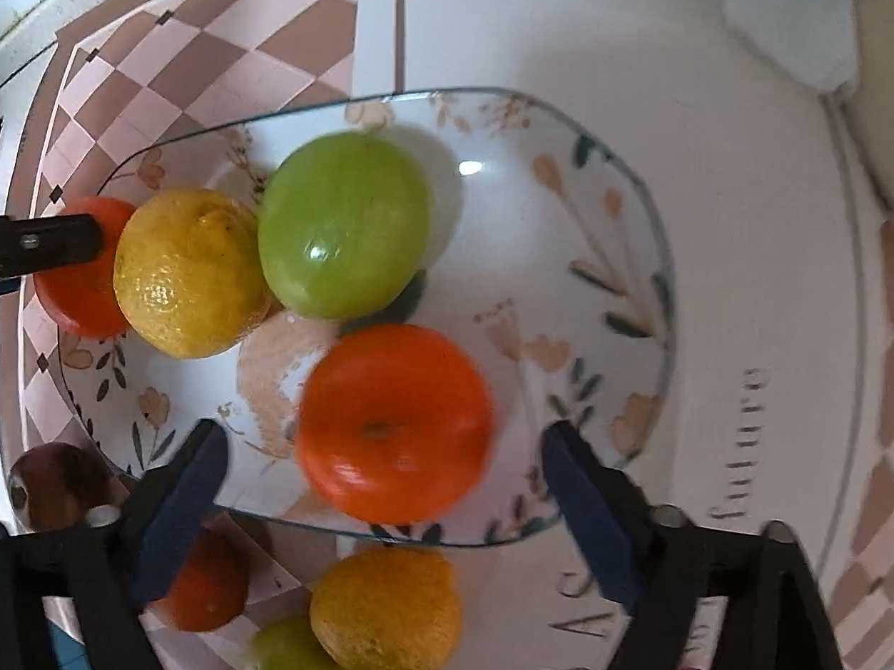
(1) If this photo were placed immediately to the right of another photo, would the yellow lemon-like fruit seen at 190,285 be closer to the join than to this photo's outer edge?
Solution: Yes.
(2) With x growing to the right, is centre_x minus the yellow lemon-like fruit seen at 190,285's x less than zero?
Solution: No.
